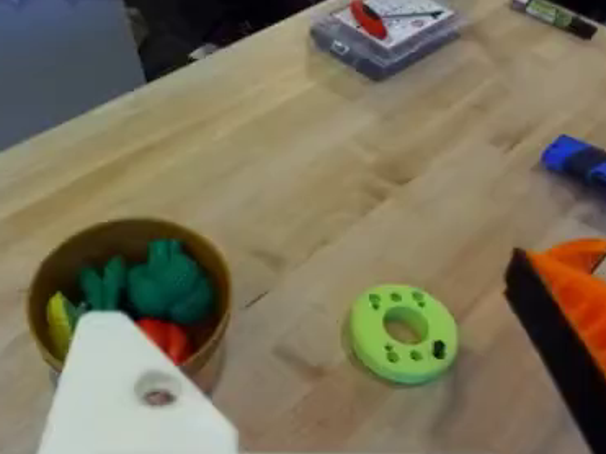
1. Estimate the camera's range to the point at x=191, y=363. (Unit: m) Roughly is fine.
Somewhere near 0.37 m.
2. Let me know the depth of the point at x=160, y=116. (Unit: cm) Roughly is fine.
I'd estimate 67 cm.
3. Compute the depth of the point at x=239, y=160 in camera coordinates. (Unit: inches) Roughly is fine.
25 in from the camera.
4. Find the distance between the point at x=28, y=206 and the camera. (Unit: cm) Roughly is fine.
I'd estimate 55 cm.
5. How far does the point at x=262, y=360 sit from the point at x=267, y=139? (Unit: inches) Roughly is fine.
Around 11 in, point to point.
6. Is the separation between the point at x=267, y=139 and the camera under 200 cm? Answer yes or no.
Yes.
